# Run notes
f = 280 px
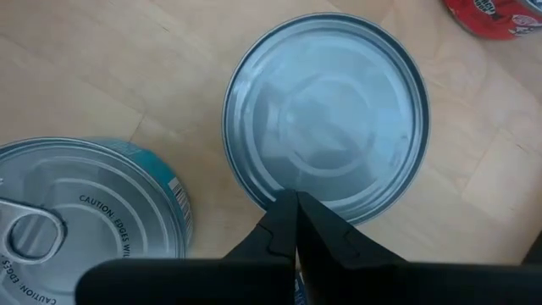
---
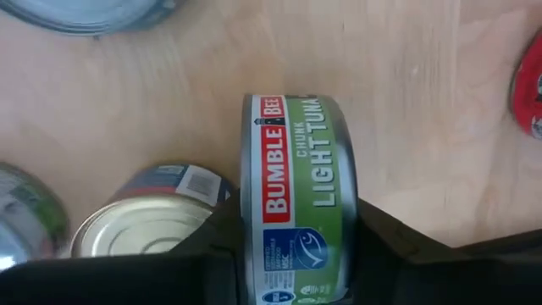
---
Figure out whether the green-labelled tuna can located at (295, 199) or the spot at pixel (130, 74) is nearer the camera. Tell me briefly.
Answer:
It's the green-labelled tuna can located at (295, 199).
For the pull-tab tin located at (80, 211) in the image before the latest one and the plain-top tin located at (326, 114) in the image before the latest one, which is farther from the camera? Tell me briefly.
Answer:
The plain-top tin is the more distant one.
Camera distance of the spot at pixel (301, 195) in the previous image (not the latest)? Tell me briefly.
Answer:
Maybe 3.9 inches.
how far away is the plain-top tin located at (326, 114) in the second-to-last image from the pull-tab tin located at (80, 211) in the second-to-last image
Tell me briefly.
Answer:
My estimate is 4.1 inches.
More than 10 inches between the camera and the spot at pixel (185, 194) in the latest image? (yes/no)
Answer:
No.
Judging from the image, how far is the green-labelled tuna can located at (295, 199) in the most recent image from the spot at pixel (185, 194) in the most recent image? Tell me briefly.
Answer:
roughly 2.7 inches
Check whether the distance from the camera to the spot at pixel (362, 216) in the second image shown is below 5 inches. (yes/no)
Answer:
Yes.
